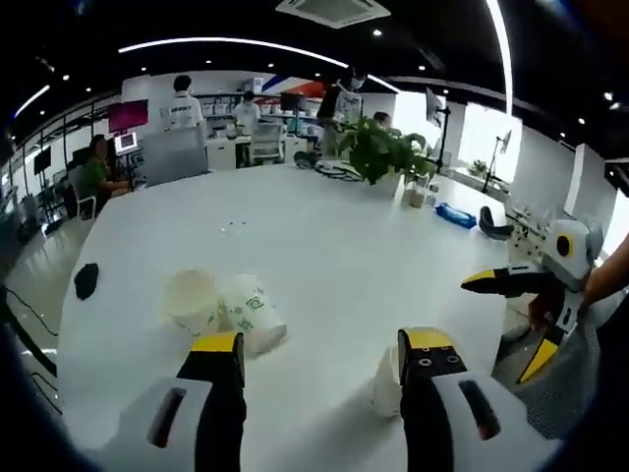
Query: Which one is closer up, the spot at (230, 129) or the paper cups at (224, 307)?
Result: the paper cups at (224, 307)
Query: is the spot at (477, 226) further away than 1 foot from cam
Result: yes
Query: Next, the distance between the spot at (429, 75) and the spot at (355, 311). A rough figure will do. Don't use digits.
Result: nineteen feet
